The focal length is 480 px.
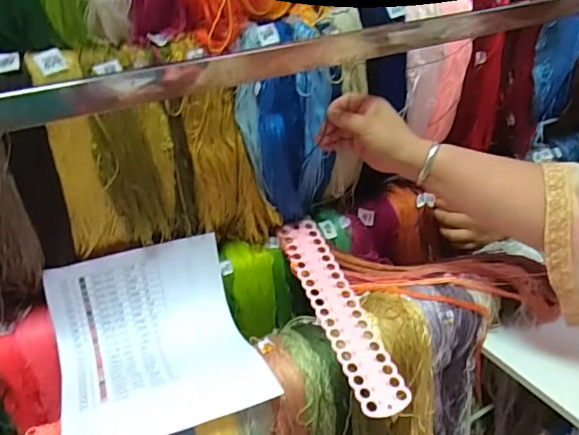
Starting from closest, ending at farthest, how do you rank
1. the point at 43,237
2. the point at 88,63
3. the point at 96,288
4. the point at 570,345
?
1. the point at 88,63
2. the point at 43,237
3. the point at 96,288
4. the point at 570,345

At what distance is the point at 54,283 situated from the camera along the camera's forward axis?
1.833ft

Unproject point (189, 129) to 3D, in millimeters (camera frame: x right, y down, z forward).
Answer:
(-114, -101, 547)

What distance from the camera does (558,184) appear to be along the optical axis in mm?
531

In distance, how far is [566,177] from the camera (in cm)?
53.3

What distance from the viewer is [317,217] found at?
2.471ft

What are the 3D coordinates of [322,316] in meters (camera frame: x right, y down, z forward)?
(0.041, 0.124, 0.600)

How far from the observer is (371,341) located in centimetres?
57.7

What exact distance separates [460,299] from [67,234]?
0.504 metres

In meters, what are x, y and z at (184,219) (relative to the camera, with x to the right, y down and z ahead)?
(-0.132, 0.003, 0.599)

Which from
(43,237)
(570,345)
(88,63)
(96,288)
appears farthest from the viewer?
(570,345)

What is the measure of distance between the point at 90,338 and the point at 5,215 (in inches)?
7.30

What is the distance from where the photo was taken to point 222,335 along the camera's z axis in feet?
1.991

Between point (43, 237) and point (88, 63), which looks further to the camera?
point (43, 237)

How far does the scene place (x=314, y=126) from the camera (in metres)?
0.631

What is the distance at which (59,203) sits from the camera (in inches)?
20.44

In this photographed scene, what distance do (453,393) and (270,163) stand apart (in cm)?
43.1

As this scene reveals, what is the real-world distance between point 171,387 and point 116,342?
0.118 meters

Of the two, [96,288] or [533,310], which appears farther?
[533,310]

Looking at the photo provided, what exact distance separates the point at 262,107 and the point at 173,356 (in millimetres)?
318

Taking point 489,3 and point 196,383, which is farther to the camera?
point 489,3

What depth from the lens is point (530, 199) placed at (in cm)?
53.6

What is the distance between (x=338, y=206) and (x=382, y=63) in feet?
0.743
